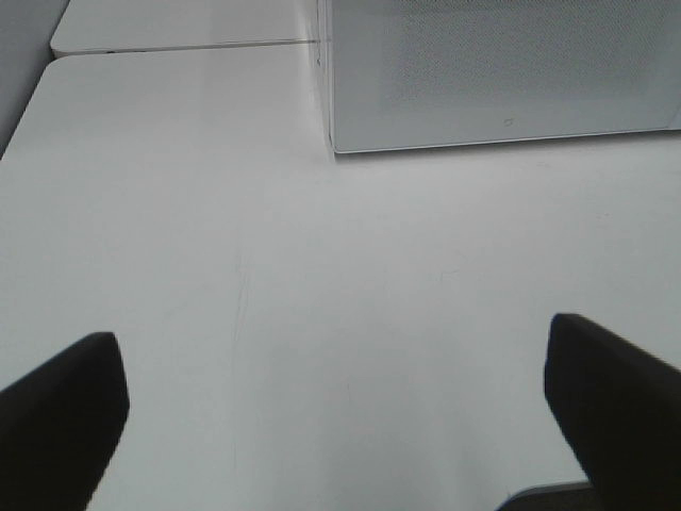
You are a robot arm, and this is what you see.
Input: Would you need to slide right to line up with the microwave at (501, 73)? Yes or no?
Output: yes
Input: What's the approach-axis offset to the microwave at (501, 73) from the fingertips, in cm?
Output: Looking down the gripper's axis, the fingertips are behind the microwave at (501, 73) by 38 centimeters.
